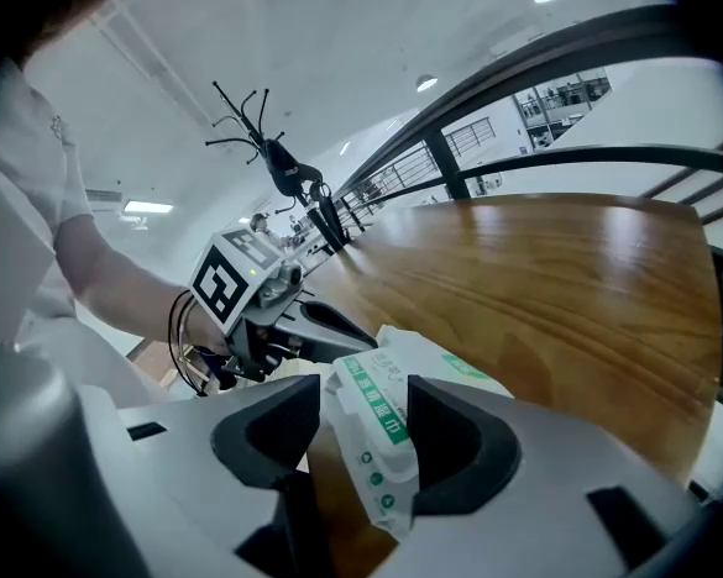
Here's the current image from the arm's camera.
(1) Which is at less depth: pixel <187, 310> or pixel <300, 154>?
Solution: Pixel <187, 310>
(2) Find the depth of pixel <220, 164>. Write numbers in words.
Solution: Three hundred nine centimetres
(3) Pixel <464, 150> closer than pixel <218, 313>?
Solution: Nope
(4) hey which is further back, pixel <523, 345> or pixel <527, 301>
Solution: Pixel <527, 301>
